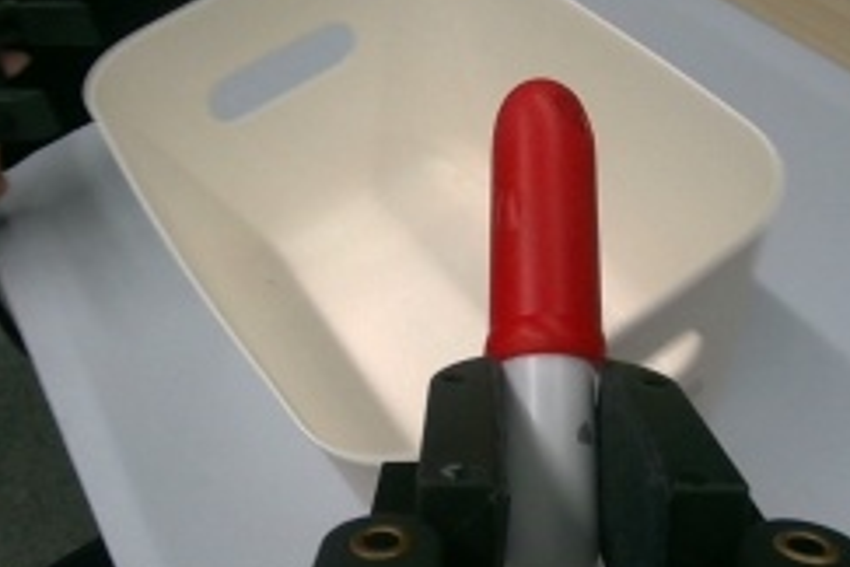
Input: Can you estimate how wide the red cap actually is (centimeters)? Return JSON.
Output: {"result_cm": 1.7}
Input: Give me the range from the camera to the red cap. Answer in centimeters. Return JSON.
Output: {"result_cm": 11.7}
